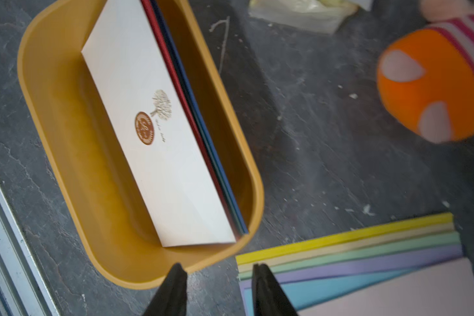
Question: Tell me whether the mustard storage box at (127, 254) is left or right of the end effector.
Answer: Left.

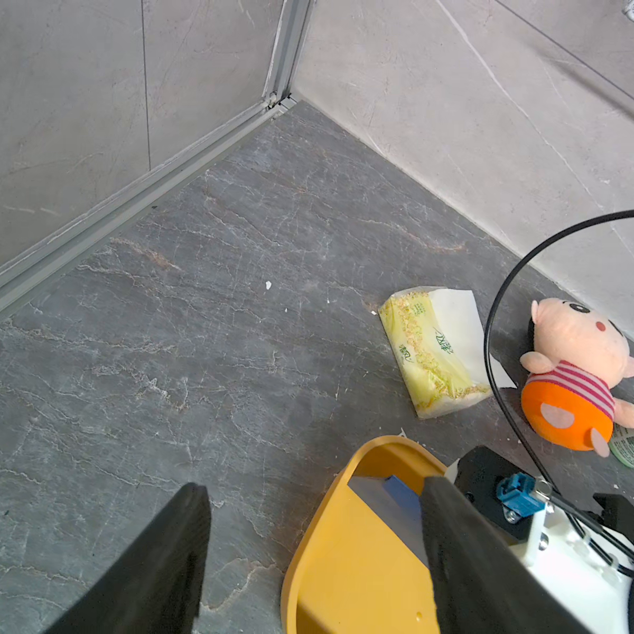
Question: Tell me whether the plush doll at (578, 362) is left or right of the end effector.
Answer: Right.

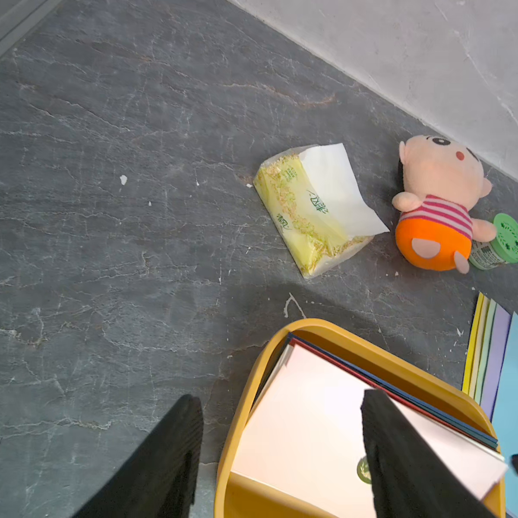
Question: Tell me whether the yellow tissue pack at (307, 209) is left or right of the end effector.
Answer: Right.

